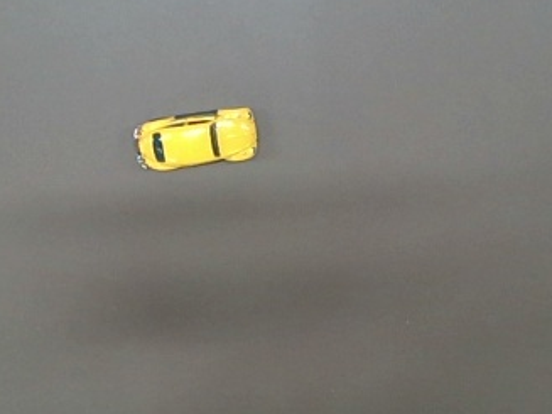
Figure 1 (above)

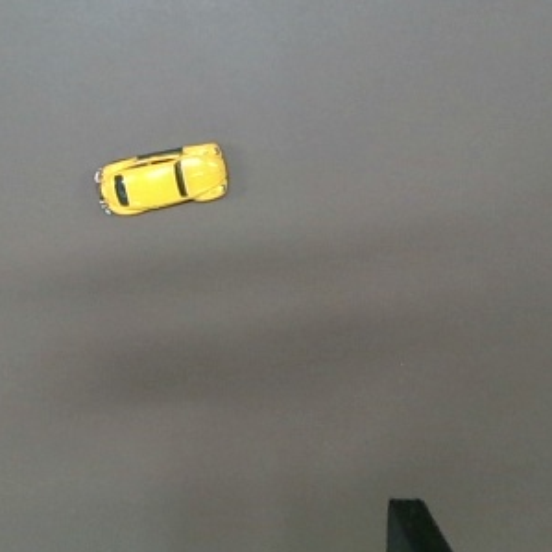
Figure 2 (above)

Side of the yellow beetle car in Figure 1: left.
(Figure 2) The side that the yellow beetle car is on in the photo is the left.
